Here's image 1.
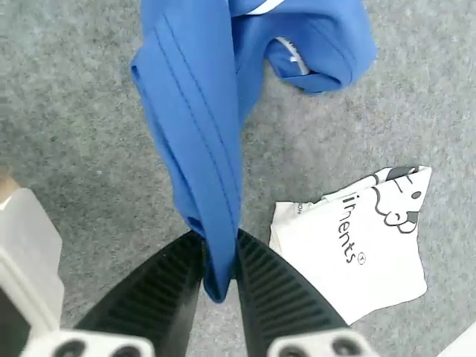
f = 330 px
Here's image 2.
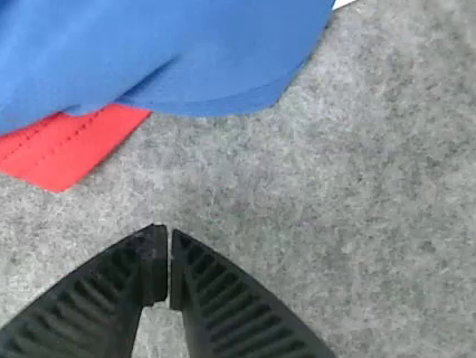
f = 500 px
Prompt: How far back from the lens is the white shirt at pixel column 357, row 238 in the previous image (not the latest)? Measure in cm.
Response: 32 centimeters from the camera.

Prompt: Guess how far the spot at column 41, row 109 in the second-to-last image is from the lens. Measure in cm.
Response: The depth is 20 centimeters.

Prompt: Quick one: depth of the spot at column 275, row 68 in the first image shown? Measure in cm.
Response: The spot at column 275, row 68 in the first image shown sits about 25 centimeters away.

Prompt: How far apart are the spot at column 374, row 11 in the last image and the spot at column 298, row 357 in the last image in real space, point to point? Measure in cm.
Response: About 10 centimeters apart.

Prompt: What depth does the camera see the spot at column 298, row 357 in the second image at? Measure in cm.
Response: Estimated at 9 centimeters.

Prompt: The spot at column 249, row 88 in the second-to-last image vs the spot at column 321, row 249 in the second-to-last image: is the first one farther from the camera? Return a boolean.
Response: false

